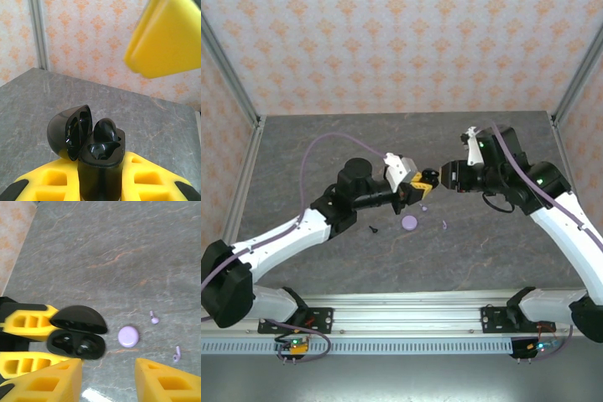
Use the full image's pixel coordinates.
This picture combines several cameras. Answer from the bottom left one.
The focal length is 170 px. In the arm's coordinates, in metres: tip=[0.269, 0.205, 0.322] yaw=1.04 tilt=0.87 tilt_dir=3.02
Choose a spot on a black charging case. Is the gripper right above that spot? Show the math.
Black charging case: pixel (76, 342)
Going straight down, the gripper lands at: (169, 360)
Gap right in the image ~ -0.037 m
Gap up in the image ~ 0.015 m
Image right, in the arm's axes = (cos(yaw), sin(yaw)) = (cos(1.04), sin(1.04)) = (0.506, 0.862)
Image up, in the arm's axes = (-sin(yaw), cos(yaw)) = (-0.862, 0.506)
Move = gap right * image right + gap up * image up = -0.037 * (0.506, 0.862) + 0.015 * (-0.862, 0.506) = (-0.032, -0.024) m
Target = tip + move = (0.269, 0.205) + (-0.032, -0.024) = (0.237, 0.181) m
Distance to move = sqrt((-0.032)**2 + (-0.024)**2) = 0.040 m
Lined up (within 0.02 m)? 0.040 >= 0.02, so no
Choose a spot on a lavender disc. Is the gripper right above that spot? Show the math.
Lavender disc: pixel (128, 336)
Going straight down, the gripper lands at: (169, 360)
Gap right in the image ~ -0.082 m
Gap up in the image ~ 0.053 m
Image right, in the arm's axes = (cos(yaw), sin(yaw)) = (cos(1.04), sin(1.04)) = (0.506, 0.862)
Image up, in the arm's axes = (-sin(yaw), cos(yaw)) = (-0.862, 0.506)
Move = gap right * image right + gap up * image up = -0.082 * (0.506, 0.862) + 0.053 * (-0.862, 0.506) = (-0.087, -0.044) m
Target = tip + move = (0.269, 0.205) + (-0.087, -0.044) = (0.182, 0.161) m
Distance to move = sqrt((-0.087)**2 + (-0.044)**2) = 0.097 m
Lined up (within 0.02 m)? 0.097 >= 0.02, so no
